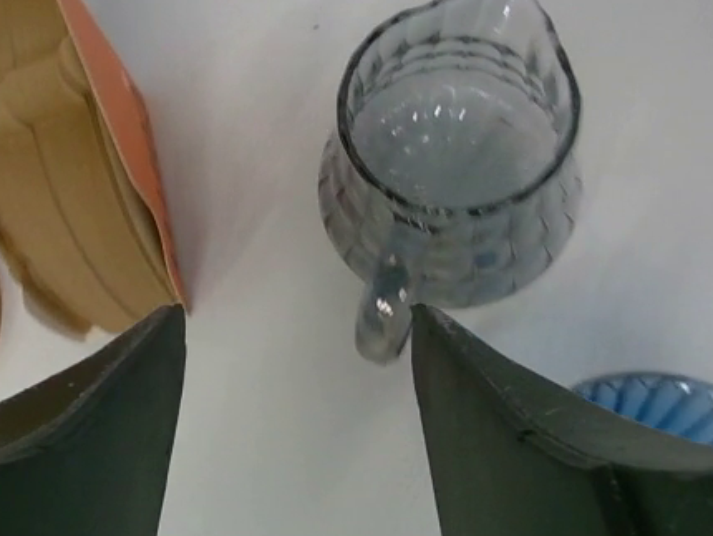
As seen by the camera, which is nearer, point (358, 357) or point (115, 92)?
point (115, 92)

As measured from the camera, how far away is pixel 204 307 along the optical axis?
299 millimetres

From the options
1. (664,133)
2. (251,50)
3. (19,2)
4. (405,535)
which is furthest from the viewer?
(251,50)

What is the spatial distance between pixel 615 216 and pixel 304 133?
0.146m

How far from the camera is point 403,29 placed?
0.734 feet

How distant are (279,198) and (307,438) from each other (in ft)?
0.364

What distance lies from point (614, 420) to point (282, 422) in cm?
21.4

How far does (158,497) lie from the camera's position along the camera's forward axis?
12.2 cm

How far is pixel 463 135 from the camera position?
0.979 feet

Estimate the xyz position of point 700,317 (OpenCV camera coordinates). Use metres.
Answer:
(0.141, 0.020, 0.280)

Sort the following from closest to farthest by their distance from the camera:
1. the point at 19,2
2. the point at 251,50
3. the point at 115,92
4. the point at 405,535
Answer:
the point at 19,2 → the point at 115,92 → the point at 405,535 → the point at 251,50

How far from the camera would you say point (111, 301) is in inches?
10.52

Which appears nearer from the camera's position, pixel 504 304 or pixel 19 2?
pixel 19 2

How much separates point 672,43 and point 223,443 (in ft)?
0.898

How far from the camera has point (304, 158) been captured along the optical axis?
31.1 centimetres

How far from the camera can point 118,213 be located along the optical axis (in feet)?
0.778

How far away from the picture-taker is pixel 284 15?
32.9 centimetres

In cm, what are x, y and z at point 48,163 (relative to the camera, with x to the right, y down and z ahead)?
(-11.1, -3.7, 22.3)

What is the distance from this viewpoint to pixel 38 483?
67 millimetres

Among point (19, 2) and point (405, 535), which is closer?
point (19, 2)

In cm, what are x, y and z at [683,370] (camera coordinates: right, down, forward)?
(13.3, 4.2, 27.6)

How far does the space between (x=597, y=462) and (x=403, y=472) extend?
0.221 m

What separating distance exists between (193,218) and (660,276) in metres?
0.211
